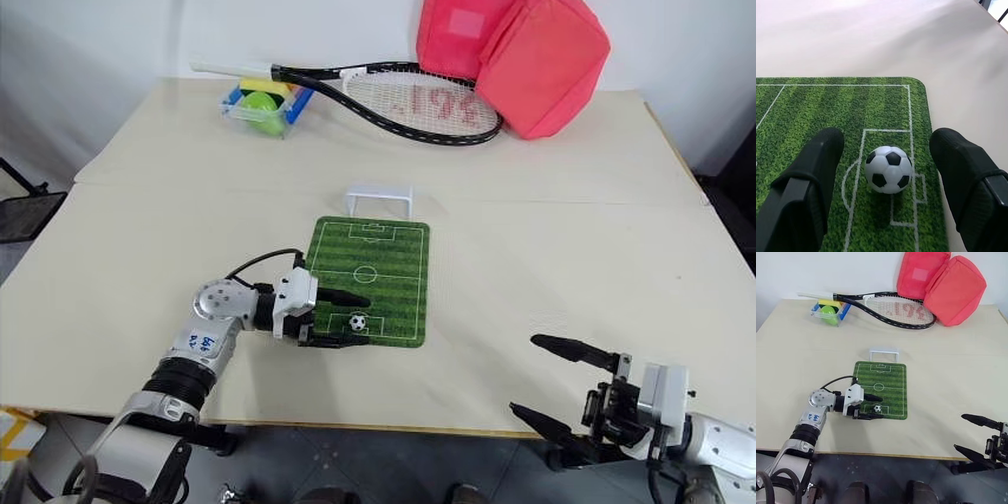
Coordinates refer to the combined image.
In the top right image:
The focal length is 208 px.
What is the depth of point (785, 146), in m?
0.133
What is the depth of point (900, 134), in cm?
13.3
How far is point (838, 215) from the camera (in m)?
0.099
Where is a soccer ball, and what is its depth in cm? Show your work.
Position in the image: (887, 170)
Edge pixels: (882, 193), (894, 146)
Size in the image = sqrt((894 - 882)^2 + (193 - 146)^2) = 49 px
Real size ≈ 2.3 cm
Distance from the camera = focal length * real size / size in the image = 208 * 2.3 / 49 = 9.8 cm
